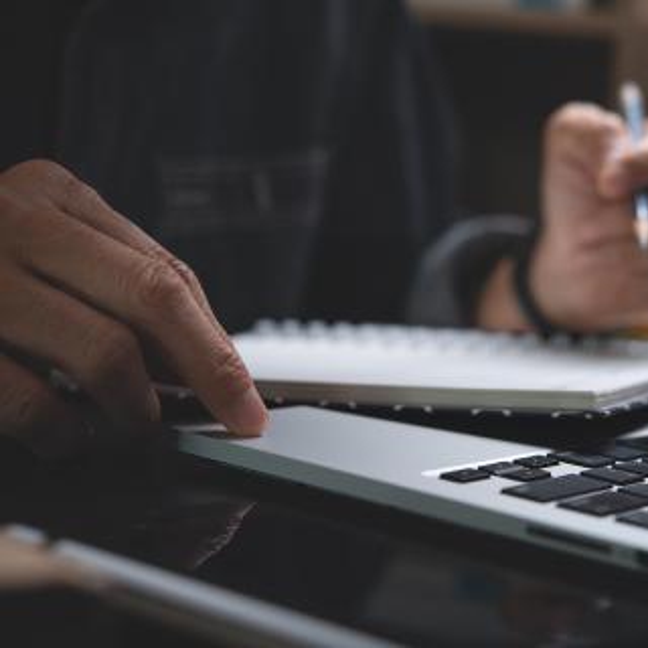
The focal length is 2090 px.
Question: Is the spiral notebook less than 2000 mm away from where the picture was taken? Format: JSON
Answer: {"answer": true}

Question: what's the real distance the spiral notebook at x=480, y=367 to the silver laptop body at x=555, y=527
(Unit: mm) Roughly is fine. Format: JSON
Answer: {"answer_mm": 205}

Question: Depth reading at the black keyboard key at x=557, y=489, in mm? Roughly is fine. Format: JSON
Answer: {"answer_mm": 635}

